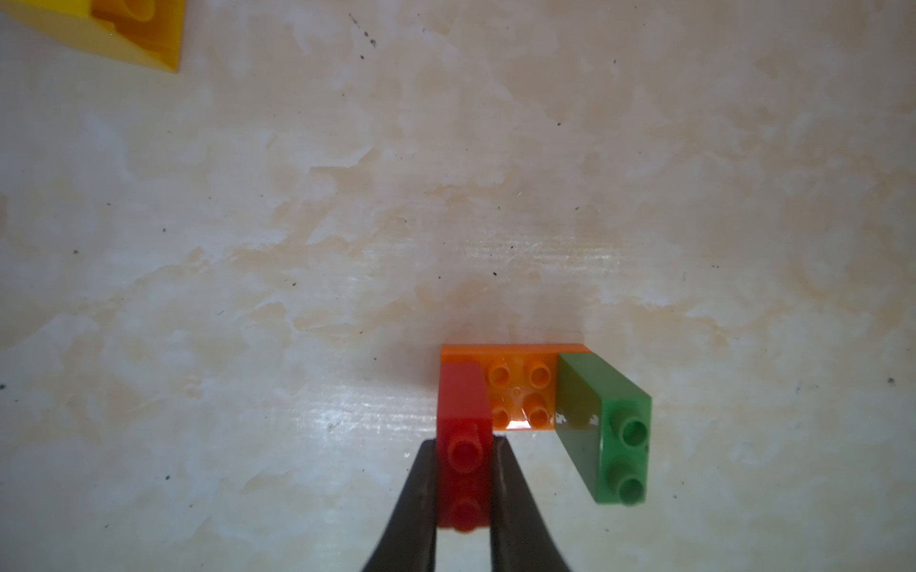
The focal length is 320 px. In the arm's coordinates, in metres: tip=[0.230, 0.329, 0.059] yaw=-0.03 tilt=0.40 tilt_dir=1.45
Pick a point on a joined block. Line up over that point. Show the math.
Joined block: at (463, 412)
Where the gripper would land: (457, 391)
Error right in the image ≈ -0.001 m
Error up in the image ≈ 0.020 m (measured parallel to the ground, though from here the point appears below the landing spot)
Image right, in the arm's axes = (cos(yaw), sin(yaw)) = (cos(-0.03), sin(-0.03)) = (1.000, -0.030)
Image up, in the arm's axes = (-sin(yaw), cos(yaw)) = (0.030, 1.000)
Move = error right * image right + error up * image up = -0.001 * (1.000, -0.030) + 0.020 * (0.030, 1.000) = (0.000, 0.020) m
Target = tip + move = (0.230, 0.329) + (0.000, 0.020) = (0.230, 0.349) m
Length of the move = sqrt(0.000^2 + 0.020^2) = 0.02000 m
Lined up before moving (within 0.02 m)? 0.02000 >= 0.02, so no
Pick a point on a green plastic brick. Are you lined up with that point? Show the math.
Green plastic brick: at (602, 403)
Where the gripper would land: (457, 391)
Error right in the image ≈ 0.042 m
Error up in the image ≈ 0.016 m (measured parallel to the ground, though from here the point appears below the landing spot)
Image right, in the arm's axes = (cos(yaw), sin(yaw)) = (cos(-0.03), sin(-0.03)) = (1.000, -0.030)
Image up, in the arm's axes = (-sin(yaw), cos(yaw)) = (0.030, 1.000)
Move = error right * image right + error up * image up = 0.042 * (1.000, -0.030) + 0.016 * (0.030, 1.000) = (0.042, 0.015) m
Target = tip + move = (0.230, 0.329) + (0.042, 0.015) = (0.272, 0.344) m
Length of the move = sqrt(0.042^2 + 0.015^2) = 0.045 m
Lined up (within 0.02 m)? 0.045 >= 0.02, so no
